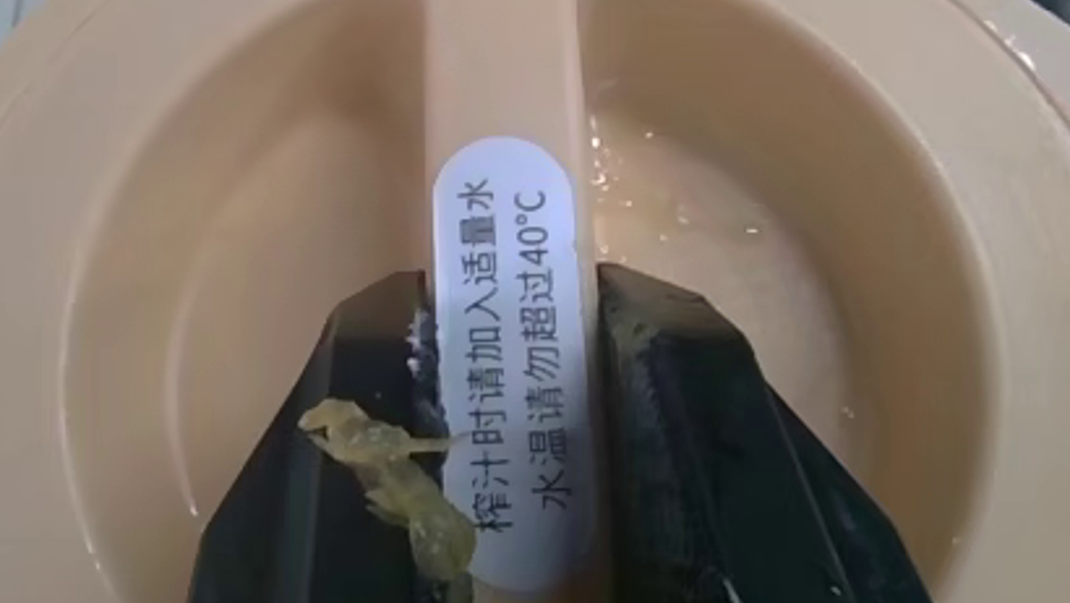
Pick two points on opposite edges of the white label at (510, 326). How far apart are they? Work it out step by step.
True size ≈ 4.3 cm
Edges: (500, 136), (526, 590)
Apparent size = √((526 − 500)² + (590 − 136)²) = 455 px
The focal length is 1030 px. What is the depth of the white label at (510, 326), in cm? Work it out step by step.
Distance = focal length × true size / apparent size = 1030 × 4.3 / 455 = 9.7 cm
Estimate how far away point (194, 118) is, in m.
0.118
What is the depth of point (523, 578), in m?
0.083
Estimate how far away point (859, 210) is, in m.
0.112
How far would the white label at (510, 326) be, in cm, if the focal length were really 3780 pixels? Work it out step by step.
Distance = focal length × true size / apparent size = 3780 × 4.3 / 455 = 35.7 cm
